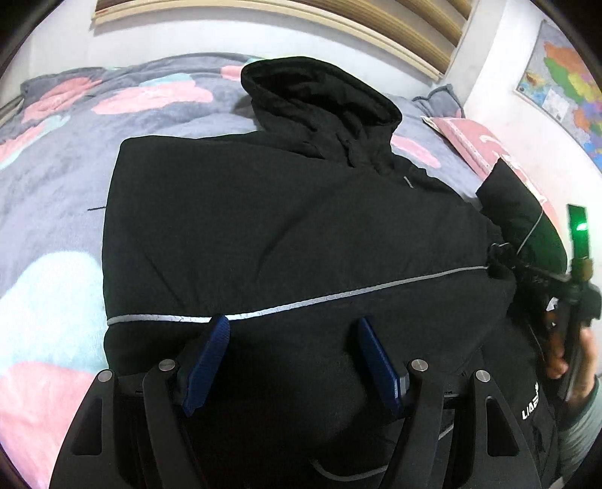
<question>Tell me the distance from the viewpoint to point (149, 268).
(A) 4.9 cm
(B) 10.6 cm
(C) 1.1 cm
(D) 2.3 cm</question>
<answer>B</answer>
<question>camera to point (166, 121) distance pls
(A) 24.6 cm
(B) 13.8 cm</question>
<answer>A</answer>
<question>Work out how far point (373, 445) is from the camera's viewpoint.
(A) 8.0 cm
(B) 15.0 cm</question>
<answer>A</answer>
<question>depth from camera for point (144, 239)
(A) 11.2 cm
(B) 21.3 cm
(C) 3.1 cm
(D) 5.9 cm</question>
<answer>A</answer>
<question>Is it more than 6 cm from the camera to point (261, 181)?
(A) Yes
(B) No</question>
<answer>A</answer>
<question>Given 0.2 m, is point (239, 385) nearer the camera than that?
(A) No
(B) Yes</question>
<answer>B</answer>
